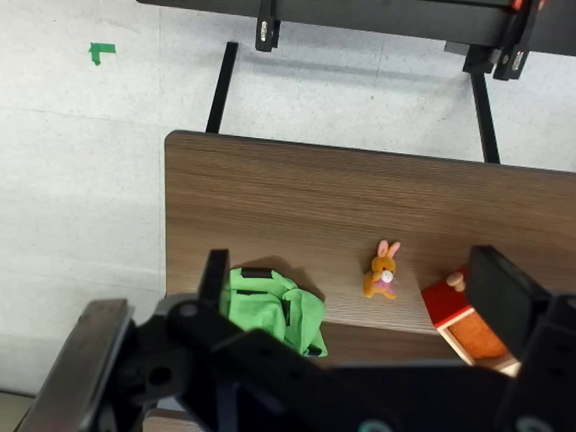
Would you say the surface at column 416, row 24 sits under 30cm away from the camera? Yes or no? no
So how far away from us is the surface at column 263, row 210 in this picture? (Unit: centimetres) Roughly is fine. approx. 69cm
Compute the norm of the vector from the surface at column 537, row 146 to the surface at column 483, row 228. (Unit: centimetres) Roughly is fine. approx. 88cm
